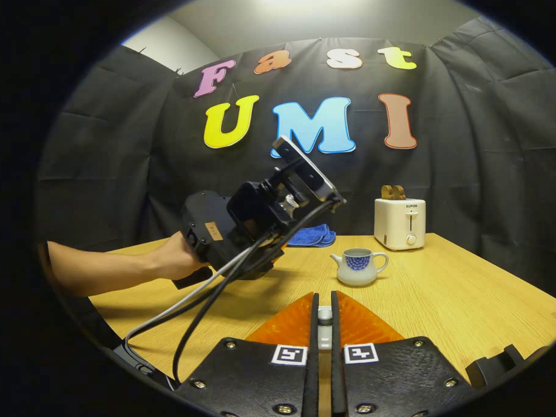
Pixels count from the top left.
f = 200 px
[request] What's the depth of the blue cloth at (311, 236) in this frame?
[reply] 65.7 cm
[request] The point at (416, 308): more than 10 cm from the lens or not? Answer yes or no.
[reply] yes
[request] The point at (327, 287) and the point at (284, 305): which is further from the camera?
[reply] the point at (327, 287)
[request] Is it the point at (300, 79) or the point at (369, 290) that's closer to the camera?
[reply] the point at (369, 290)
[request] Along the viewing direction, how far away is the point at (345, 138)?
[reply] 69.8 cm
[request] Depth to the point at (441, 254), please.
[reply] 37.5 cm
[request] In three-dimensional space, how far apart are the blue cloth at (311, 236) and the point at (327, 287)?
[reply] 33.2 cm
